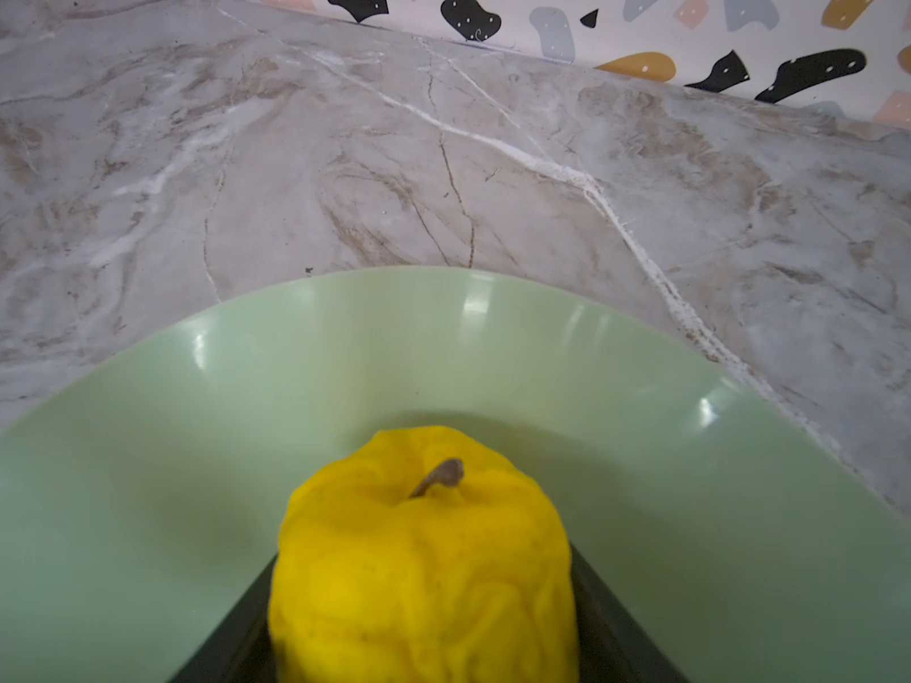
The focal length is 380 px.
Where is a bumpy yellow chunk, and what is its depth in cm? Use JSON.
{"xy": [422, 589], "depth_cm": 5.9}
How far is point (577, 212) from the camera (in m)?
0.206
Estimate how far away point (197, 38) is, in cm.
28.4
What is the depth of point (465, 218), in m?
0.203
